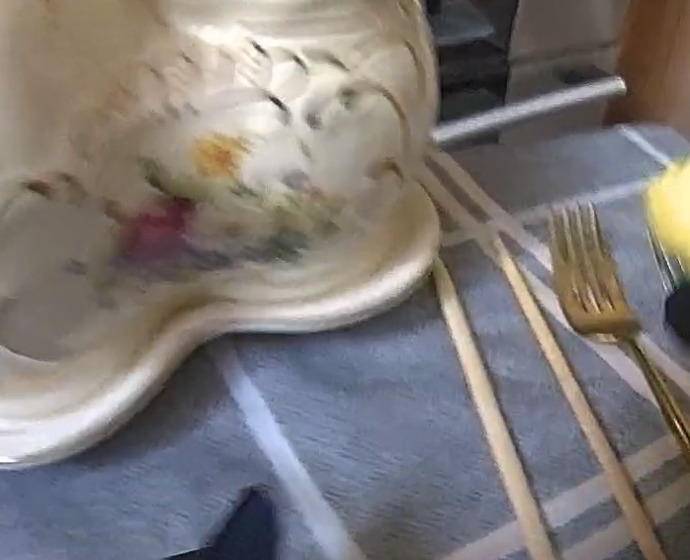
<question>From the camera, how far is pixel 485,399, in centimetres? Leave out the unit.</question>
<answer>18.4</answer>
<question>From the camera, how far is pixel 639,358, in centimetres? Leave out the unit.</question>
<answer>19.5</answer>
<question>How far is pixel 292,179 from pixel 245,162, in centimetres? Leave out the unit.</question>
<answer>1.2</answer>
